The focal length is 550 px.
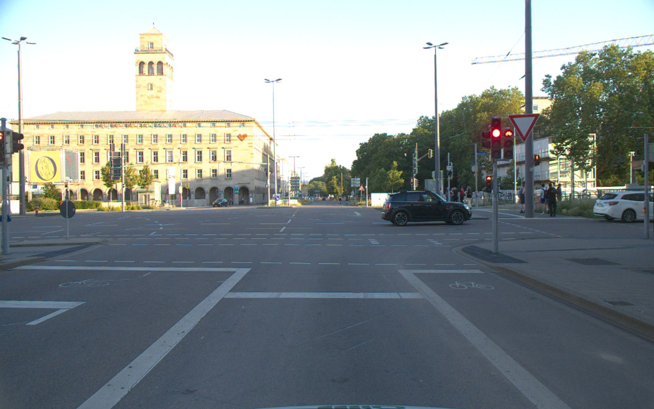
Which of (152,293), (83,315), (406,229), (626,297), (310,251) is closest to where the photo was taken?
(83,315)

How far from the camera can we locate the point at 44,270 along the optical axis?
11.4m

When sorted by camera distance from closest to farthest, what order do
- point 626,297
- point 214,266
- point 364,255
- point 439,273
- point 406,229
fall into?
1. point 626,297
2. point 439,273
3. point 214,266
4. point 364,255
5. point 406,229

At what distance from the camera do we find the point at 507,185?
250 ft

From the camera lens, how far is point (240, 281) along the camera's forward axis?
10.3 metres

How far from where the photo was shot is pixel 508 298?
8.67 metres

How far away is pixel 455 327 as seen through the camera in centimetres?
671

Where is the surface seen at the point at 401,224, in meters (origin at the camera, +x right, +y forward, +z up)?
(3.36, 26.58, -1.07)

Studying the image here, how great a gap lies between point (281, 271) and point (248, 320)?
474 centimetres

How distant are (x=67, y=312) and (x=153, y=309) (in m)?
1.15

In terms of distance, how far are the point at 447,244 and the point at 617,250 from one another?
4.95 m

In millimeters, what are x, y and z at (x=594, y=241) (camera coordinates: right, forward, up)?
(8447, 17745, -1250)

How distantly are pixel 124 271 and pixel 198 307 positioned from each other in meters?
4.31

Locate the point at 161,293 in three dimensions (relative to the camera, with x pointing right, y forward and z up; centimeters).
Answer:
(-278, 894, -143)

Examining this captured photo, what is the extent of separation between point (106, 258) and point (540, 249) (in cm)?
1182

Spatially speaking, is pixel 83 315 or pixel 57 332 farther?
pixel 83 315

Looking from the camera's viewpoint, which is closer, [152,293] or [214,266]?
[152,293]

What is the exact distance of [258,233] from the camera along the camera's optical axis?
22417 millimetres

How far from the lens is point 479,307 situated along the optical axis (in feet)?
26.5

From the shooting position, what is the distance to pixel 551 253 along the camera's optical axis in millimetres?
14725

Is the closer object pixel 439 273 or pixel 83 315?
pixel 83 315

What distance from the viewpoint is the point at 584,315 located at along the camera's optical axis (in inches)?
293

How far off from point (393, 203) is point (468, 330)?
19475 millimetres
